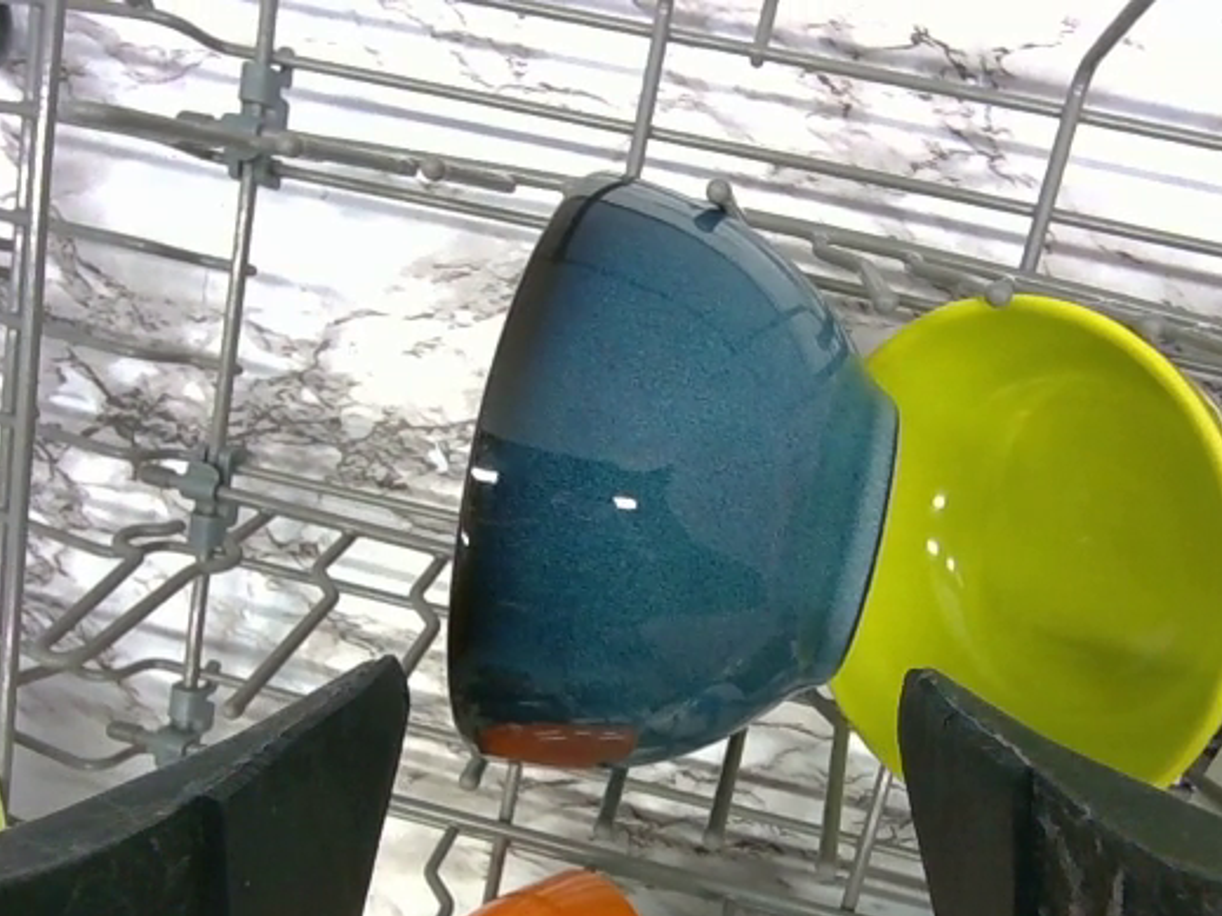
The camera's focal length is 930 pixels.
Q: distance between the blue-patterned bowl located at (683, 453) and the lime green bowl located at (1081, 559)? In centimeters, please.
They're about 12.2cm apart.

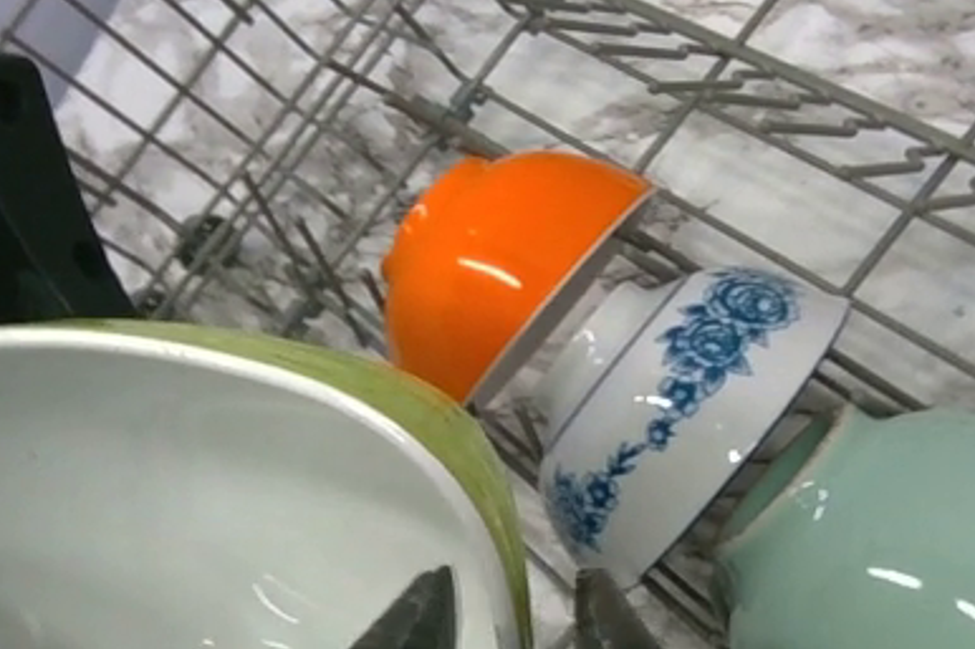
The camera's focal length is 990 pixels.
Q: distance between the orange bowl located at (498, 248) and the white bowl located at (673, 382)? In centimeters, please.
They're about 8.1cm apart.

